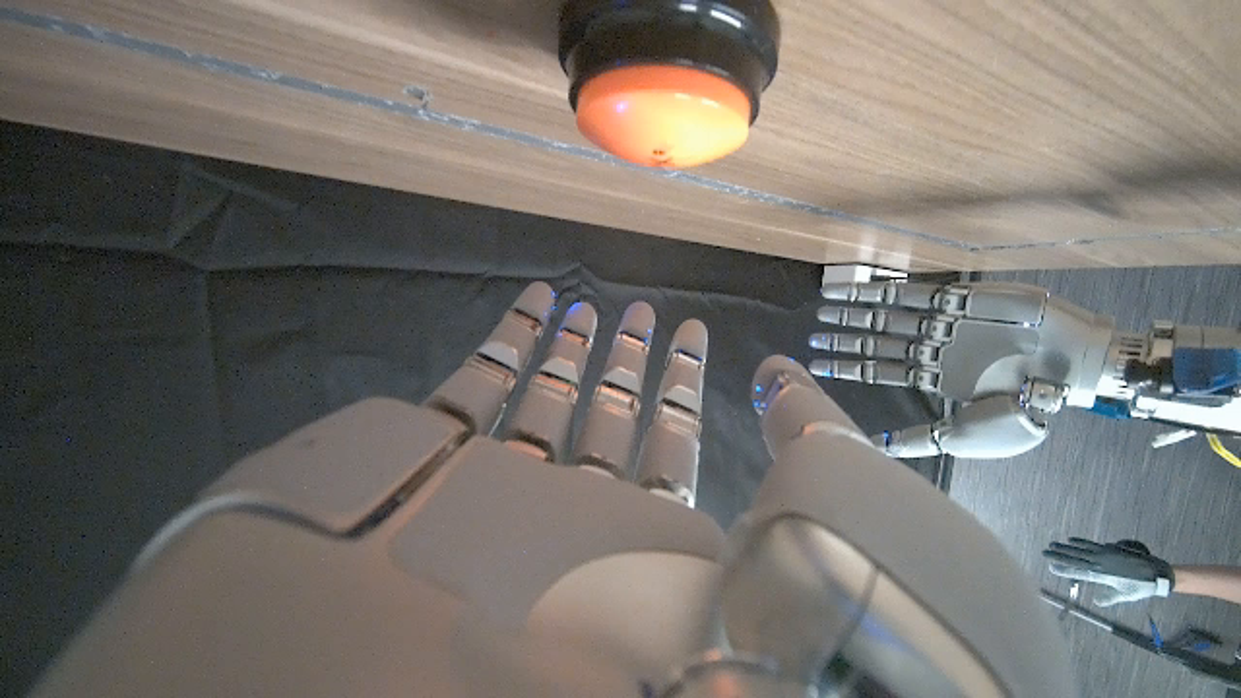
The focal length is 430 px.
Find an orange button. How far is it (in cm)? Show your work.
Position in the image: (662, 113)
Edge pixels: (578, 117), (749, 117)
Apparent size = 749 - 578 = 171 px
Actual size ≈ 6.2 cm
Distance from the camera = focal length × actual size / apparent size = 430 × 6.2 / 171 = 15.6 cm
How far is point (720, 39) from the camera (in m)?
0.141
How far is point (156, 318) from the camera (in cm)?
44.8
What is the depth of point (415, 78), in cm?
22.5
